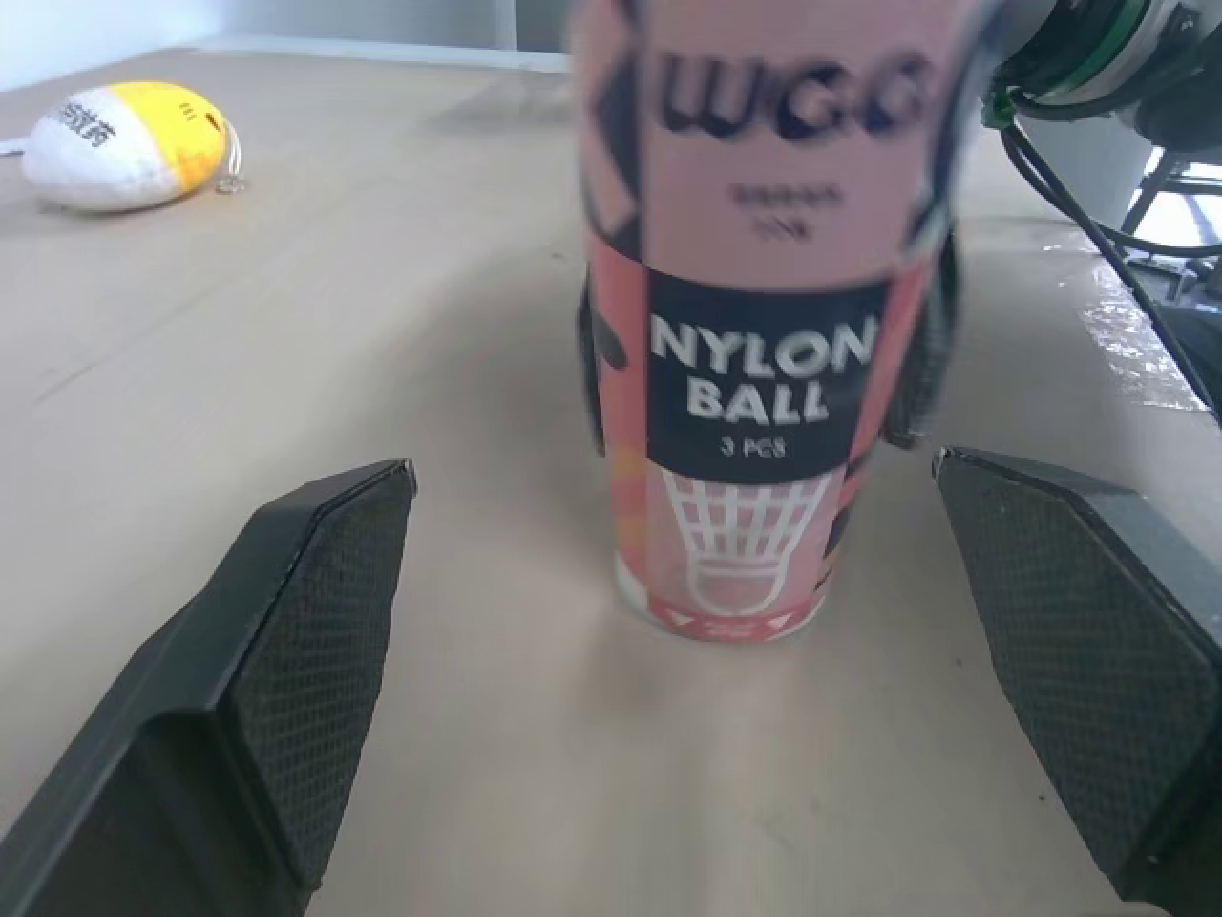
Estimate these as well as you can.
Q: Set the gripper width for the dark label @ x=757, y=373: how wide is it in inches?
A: Looks like 1.4in.
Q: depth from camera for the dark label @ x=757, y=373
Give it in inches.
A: Around 4.6in.
